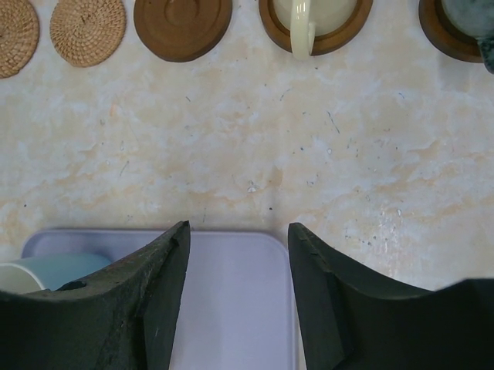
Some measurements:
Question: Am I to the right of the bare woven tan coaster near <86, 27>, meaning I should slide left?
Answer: Yes

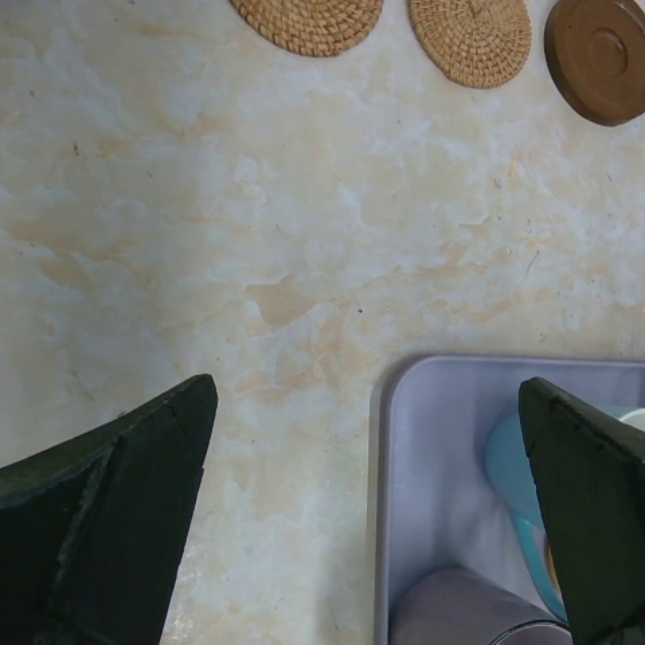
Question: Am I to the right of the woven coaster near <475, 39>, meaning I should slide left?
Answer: No

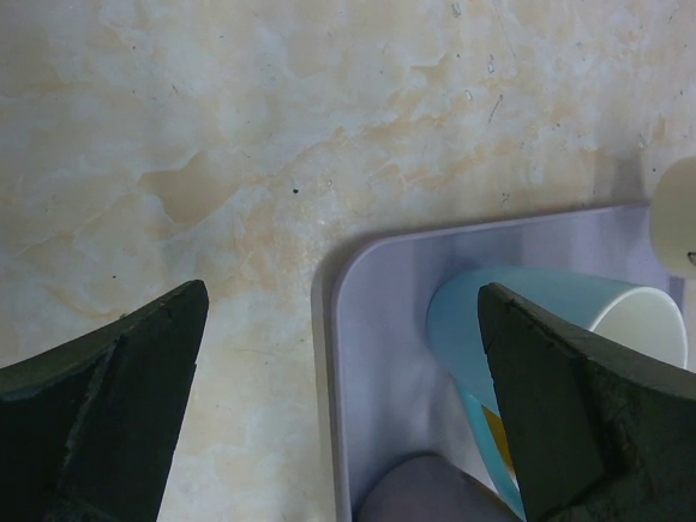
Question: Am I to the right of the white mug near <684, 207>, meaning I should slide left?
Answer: No

